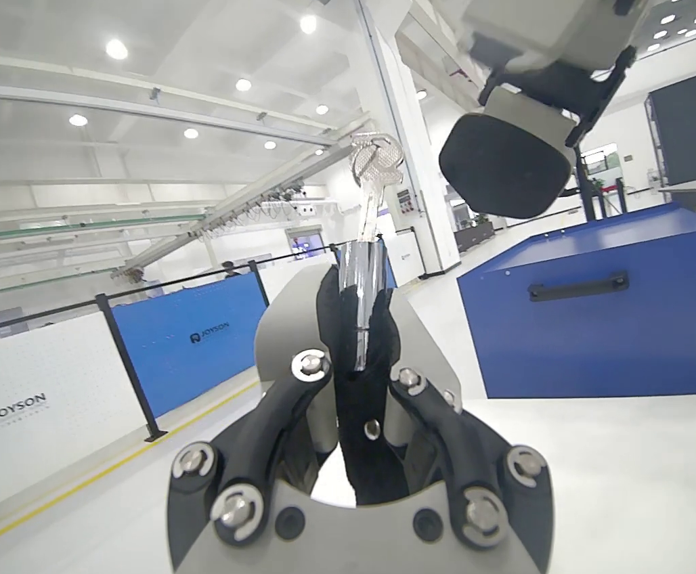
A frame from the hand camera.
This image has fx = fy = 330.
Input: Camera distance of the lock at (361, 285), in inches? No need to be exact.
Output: Approximately 5 inches.
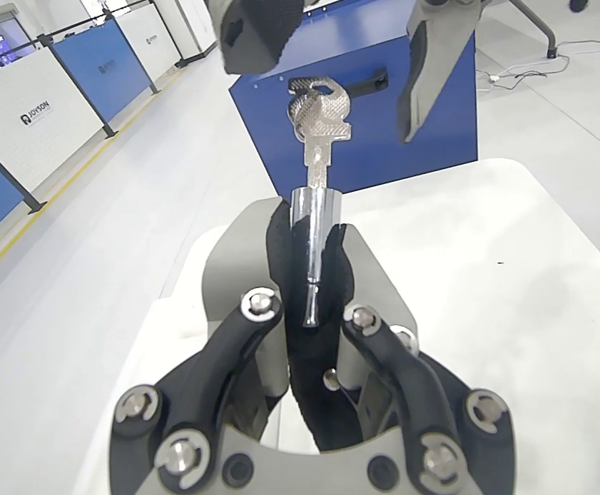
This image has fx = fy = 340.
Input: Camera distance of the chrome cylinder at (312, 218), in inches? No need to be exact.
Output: Approximately 5 inches.
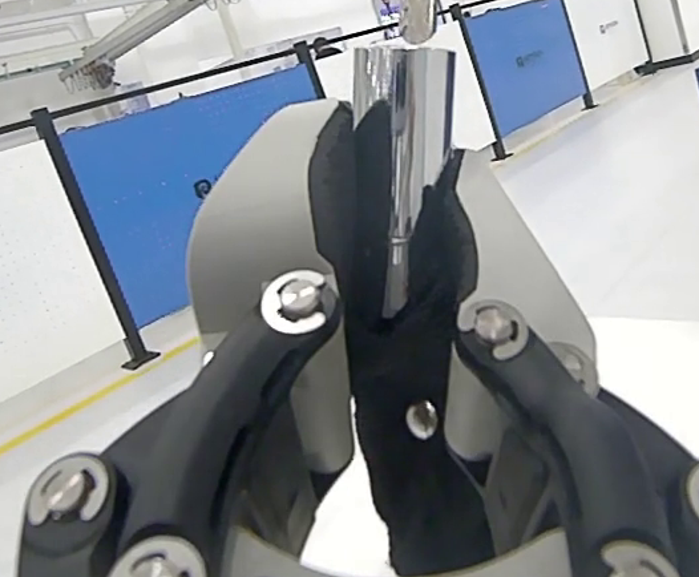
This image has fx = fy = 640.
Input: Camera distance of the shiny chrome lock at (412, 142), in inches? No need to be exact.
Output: Approximately 5 inches.
